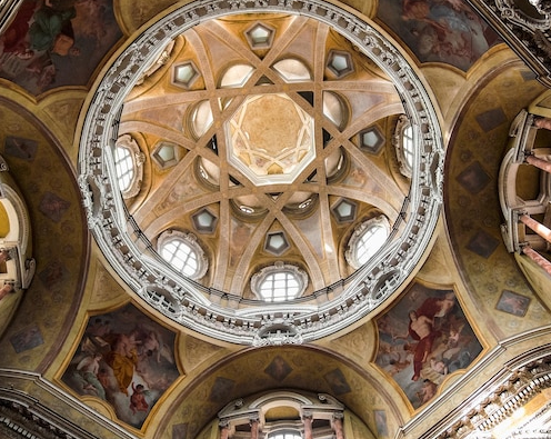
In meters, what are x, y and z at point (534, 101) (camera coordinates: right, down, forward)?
(6.85, -3.11, 16.69)

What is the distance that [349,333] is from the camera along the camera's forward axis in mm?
20128

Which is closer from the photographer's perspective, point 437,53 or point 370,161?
point 437,53

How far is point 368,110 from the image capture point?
2474 cm

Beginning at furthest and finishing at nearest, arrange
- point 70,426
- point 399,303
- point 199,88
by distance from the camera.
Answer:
point 199,88
point 399,303
point 70,426

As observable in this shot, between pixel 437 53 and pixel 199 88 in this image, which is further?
pixel 199 88

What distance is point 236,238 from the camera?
26685mm

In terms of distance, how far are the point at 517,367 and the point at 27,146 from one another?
46.6 feet

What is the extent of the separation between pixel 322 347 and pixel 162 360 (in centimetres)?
509

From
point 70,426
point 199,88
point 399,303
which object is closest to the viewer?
point 70,426

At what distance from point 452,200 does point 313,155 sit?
986cm

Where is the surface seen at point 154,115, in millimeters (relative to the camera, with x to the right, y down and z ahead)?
(-4681, -4057, 24574)

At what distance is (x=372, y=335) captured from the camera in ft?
65.4

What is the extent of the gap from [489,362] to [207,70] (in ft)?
48.9

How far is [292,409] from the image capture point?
2124 cm

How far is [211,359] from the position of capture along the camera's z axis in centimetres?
2044

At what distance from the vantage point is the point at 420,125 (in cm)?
1859

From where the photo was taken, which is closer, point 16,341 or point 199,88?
point 16,341

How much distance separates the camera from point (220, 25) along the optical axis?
76.7 feet

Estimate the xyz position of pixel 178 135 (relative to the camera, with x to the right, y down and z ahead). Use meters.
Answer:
(-3.94, -3.42, 25.66)

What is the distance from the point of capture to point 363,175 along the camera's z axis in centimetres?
2581

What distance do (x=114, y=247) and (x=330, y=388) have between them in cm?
846

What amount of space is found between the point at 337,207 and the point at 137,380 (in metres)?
11.3
